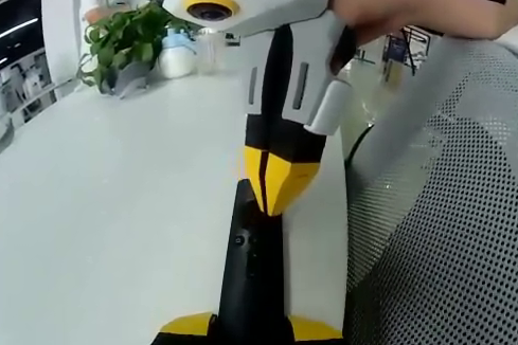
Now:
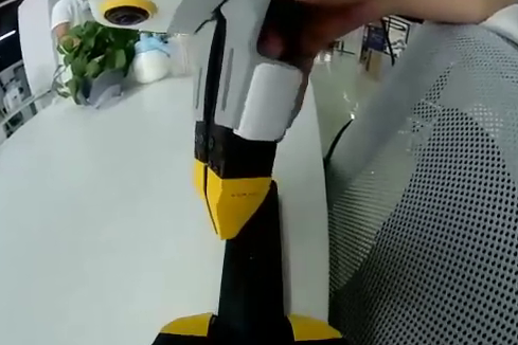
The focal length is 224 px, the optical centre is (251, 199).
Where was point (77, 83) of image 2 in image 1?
[103, 72]
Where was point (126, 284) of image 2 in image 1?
[145, 266]
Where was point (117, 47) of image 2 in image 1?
[144, 40]
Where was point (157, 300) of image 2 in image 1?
[175, 283]
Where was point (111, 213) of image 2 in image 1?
[135, 198]
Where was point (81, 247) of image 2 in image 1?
[101, 228]
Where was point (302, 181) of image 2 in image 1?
[322, 182]
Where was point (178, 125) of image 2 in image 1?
[204, 121]
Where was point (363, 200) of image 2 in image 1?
[379, 204]
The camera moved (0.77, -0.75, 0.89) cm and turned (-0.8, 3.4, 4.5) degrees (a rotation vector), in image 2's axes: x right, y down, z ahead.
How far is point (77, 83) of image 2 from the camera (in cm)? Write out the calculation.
Same point in image 1: (103, 72)
Lens distortion: too large to triangulate
Depth ≈ 43.3 cm
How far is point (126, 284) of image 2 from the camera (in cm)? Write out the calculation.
Same point in image 1: (145, 266)
Lens distortion: too large to triangulate
Depth ≈ 14.2 cm
